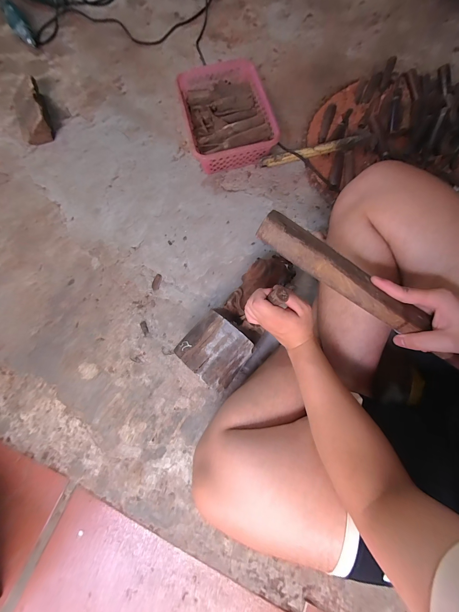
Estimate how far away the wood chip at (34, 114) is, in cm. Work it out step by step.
Edge pixels: (24, 77), (43, 144)
Real span ≈ 20.4 cm
Apparent span = √((43 - 24)² + (144 - 77)²) = 70 px
Focal length ≈ 240 px
Distance = focal length × real span / apparent span = 240 × 20.4 / 70 = 69.9 cm
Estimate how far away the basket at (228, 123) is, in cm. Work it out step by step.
Edge pixels: (217, 62), (242, 167)
Real span ≈ 30.7 cm
Apparent span = √((242 - 217)² + (167 - 62)²) = 108 px
Distance = focal length × real span / apparent span = 240 × 30.7 / 108 = 68.2 cm
